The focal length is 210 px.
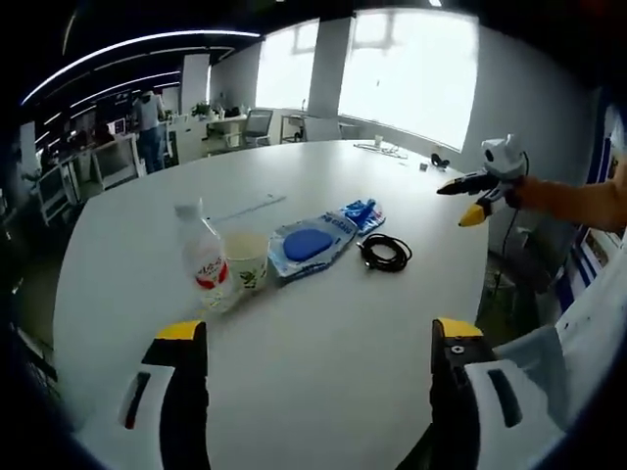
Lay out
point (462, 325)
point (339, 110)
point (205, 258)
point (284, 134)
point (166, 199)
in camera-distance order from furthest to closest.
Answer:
point (284, 134), point (339, 110), point (166, 199), point (205, 258), point (462, 325)

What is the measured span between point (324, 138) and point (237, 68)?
14.966 ft

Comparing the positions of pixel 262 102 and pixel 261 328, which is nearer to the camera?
pixel 261 328

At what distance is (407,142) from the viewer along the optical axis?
2.089 m

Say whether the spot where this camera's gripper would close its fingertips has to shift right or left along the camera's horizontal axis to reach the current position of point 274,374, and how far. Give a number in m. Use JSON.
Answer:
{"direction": "left", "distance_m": 0.053}

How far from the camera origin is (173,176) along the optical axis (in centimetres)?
66.5

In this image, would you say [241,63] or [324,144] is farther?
[241,63]

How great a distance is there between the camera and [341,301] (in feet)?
1.053

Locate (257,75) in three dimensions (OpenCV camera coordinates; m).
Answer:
(-1.350, -3.424, 3.390)

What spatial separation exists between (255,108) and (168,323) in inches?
188.62

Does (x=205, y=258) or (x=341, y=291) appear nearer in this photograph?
(x=205, y=258)

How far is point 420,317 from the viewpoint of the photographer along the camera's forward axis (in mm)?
300

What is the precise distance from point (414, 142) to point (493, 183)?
2110mm

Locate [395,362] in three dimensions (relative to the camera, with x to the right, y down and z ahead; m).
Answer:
(0.107, 0.182, 0.234)

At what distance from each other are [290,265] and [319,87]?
3.171 metres

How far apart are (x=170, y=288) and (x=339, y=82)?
10.068ft

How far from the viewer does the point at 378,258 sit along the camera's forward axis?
0.398 metres

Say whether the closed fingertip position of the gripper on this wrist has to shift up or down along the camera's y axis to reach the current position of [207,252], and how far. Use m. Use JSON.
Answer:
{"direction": "up", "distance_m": 0.029}

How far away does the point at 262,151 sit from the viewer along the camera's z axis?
39.95 inches

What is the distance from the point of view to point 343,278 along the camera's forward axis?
0.363 metres

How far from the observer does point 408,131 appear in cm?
203.5

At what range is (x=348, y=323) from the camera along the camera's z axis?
0.286 meters

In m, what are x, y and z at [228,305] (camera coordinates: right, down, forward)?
(-0.136, 0.110, 0.277)

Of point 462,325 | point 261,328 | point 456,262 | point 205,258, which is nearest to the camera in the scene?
point 462,325

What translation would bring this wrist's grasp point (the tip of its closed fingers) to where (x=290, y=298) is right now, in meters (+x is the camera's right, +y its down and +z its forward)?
(-0.043, 0.053, 0.190)

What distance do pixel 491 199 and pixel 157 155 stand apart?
9.643ft

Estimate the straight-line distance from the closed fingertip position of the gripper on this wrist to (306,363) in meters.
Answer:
0.158
